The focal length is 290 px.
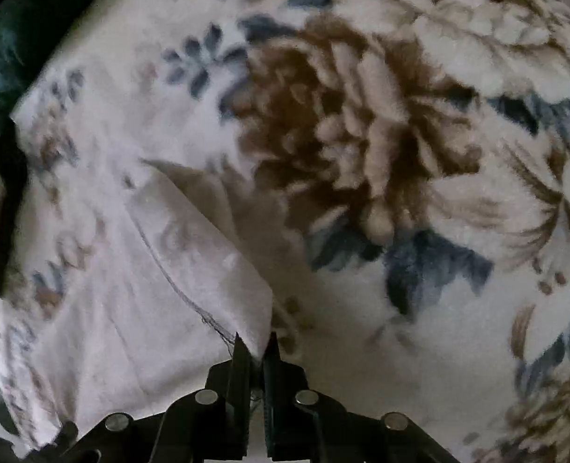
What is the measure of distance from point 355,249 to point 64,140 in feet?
1.190

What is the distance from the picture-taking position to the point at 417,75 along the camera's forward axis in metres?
0.150

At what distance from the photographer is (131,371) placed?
0.207m

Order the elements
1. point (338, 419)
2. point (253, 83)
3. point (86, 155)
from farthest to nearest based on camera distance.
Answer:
1. point (86, 155)
2. point (253, 83)
3. point (338, 419)

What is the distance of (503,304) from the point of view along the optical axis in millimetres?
132

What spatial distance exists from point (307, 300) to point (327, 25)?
0.193 meters

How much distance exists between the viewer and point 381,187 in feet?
0.528

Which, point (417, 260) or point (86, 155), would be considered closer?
point (417, 260)

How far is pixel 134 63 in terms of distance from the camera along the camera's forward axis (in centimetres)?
23.3

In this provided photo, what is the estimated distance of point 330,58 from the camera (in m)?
0.170

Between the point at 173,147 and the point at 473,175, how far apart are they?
0.700ft

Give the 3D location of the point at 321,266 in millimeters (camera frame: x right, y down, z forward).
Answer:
(22, 21, 173)

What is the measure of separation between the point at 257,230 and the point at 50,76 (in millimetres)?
453

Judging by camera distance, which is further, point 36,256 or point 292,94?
point 36,256

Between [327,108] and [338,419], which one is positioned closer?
[338,419]

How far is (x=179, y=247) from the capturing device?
14.8 centimetres

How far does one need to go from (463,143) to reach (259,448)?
26.6 centimetres

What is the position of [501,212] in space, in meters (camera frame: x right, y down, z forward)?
(0.126, -0.015, 0.133)

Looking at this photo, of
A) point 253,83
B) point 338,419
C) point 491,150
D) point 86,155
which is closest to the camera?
point 338,419

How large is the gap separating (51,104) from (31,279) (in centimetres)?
28.1

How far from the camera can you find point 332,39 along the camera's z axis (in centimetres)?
16.9

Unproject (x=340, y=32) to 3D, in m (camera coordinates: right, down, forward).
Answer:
(0.042, -0.140, 0.167)

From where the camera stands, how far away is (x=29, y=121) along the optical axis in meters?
0.332
